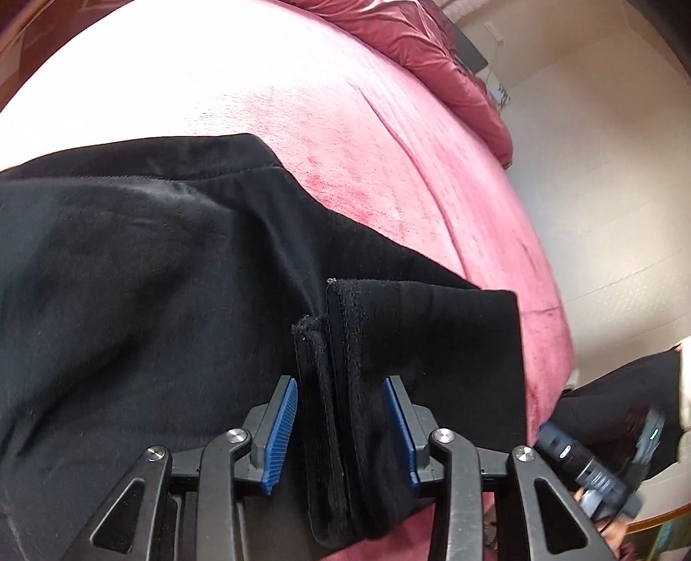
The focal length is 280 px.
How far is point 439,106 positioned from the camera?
33.93 inches

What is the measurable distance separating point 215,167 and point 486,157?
4.015 ft

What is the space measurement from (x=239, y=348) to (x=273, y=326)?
24mm

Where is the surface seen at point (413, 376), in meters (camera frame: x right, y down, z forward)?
(0.049, 0.068, 0.187)

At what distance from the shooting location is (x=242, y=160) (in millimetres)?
177

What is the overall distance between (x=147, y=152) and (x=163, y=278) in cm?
9.4

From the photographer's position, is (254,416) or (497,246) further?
(497,246)

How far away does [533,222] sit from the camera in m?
1.72

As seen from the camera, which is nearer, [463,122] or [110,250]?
[110,250]

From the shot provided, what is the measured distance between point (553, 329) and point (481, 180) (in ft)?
1.78

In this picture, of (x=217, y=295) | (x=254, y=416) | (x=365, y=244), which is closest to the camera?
(x=254, y=416)

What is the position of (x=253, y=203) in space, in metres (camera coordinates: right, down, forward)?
(-0.059, -0.051, 0.170)

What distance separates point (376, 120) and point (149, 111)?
0.34 meters

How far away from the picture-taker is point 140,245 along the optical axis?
115 millimetres

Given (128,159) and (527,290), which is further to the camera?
(527,290)

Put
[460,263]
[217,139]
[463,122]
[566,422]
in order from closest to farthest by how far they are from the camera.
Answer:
[217,139]
[460,263]
[566,422]
[463,122]

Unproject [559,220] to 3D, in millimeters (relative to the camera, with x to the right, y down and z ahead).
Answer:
(1530, -475, 1549)

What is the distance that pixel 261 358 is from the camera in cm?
14.5

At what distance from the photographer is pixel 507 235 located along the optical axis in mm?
657

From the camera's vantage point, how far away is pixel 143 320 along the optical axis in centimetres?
11.0

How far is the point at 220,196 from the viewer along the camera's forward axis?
0.521 feet

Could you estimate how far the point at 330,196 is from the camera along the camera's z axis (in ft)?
0.82

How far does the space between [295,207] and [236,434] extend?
15.1 centimetres
